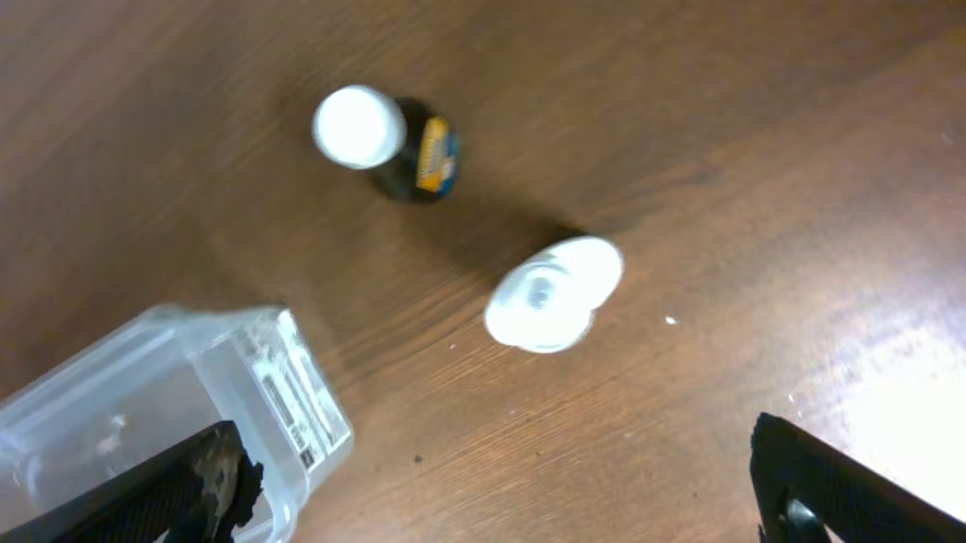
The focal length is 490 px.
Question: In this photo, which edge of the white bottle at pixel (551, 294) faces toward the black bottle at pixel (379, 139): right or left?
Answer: left

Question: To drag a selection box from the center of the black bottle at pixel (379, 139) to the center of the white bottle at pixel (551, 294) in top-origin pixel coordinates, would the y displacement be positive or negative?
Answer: positive

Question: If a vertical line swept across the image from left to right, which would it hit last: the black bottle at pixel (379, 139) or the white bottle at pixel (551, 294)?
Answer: the white bottle

